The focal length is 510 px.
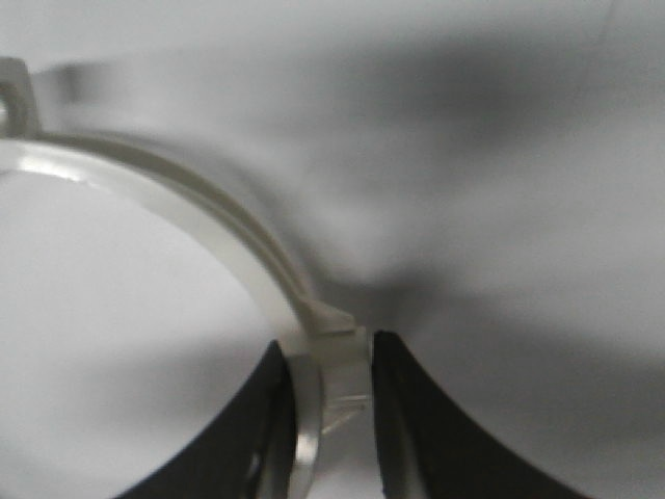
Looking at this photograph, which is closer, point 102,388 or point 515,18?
point 515,18

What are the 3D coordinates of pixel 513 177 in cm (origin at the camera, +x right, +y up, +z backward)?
(4.5, 1.5, -12.4)

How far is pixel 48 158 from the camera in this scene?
0.105 metres

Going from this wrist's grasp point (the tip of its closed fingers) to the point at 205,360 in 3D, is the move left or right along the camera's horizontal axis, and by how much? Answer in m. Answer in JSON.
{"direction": "left", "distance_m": 0.036}

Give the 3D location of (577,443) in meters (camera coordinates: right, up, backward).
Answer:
(0.065, -0.054, -0.136)

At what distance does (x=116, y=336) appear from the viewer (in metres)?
0.135

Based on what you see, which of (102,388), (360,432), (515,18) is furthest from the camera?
(102,388)

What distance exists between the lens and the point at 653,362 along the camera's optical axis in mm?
131

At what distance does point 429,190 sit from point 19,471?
136mm

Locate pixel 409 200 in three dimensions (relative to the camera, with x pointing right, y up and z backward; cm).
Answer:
(2.0, 0.9, -12.6)

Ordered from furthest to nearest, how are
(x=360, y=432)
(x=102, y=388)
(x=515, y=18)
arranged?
(x=102, y=388), (x=515, y=18), (x=360, y=432)

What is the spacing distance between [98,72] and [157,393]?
83 millimetres

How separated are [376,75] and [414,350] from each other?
6.9cm

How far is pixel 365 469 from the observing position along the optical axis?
0.217ft

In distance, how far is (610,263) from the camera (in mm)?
127

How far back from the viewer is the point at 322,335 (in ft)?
0.358

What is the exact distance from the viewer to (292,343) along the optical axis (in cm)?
10.5

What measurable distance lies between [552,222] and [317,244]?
5.8cm

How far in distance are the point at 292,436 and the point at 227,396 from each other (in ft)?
0.220

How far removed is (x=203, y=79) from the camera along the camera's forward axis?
0.401 ft

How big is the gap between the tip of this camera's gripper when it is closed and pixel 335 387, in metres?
0.013

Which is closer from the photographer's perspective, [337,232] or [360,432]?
[360,432]

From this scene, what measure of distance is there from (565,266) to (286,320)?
72mm

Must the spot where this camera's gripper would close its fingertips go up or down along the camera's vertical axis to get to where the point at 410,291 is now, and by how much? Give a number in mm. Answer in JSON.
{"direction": "up", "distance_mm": 18}

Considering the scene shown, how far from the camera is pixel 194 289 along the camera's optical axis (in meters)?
0.132

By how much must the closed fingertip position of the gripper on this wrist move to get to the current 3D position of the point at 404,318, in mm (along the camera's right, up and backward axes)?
(16, 11, -15)
